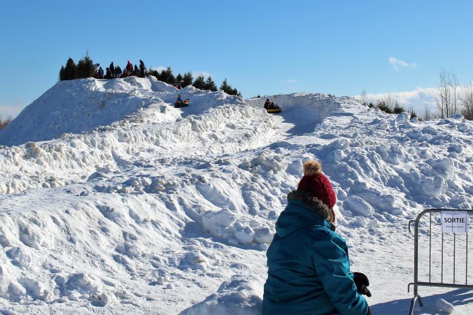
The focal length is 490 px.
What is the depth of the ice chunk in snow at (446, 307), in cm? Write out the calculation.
Endpoints: (436, 302), (453, 312)
Real size ≈ 21.6 cm
Size in pixels = √((453 - 436)² + (312 - 302)²) = 20 px
Depth = focal length · real size / size in pixels = 490 · 21.6 / 20 = 529.2 cm
